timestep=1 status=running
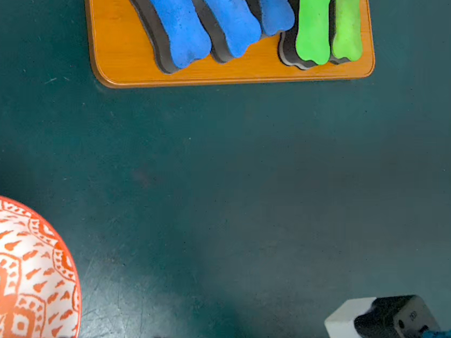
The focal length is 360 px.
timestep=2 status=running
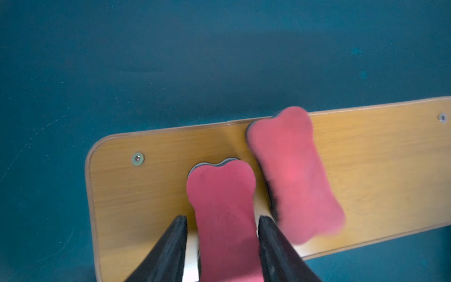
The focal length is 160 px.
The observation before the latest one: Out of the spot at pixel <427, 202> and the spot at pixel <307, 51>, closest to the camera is the spot at pixel <307, 51>.
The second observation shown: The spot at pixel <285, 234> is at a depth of 10 centimeters.
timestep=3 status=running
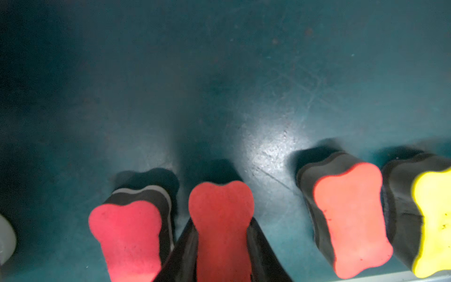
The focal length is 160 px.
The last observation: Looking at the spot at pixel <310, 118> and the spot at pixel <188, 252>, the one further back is the spot at pixel <310, 118>.
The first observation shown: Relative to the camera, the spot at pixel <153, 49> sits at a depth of 26 centimeters.
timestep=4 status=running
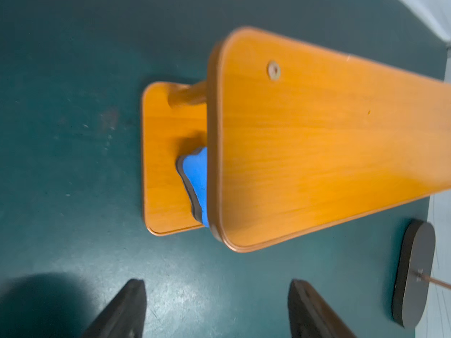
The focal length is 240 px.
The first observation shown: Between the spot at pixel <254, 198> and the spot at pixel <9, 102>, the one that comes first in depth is the spot at pixel <9, 102>.
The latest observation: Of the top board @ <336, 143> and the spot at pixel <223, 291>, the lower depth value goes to the top board @ <336, 143>.
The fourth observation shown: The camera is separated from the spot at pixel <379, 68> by 17 centimeters.
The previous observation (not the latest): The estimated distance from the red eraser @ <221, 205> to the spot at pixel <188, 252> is 2 centimeters.
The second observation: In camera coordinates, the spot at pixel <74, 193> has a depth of 22 centimeters.
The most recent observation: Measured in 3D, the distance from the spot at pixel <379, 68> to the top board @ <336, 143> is 7 centimeters.
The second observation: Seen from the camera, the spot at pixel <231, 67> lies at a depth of 25 centimeters.
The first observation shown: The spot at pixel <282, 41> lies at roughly 33 centimeters from the camera.
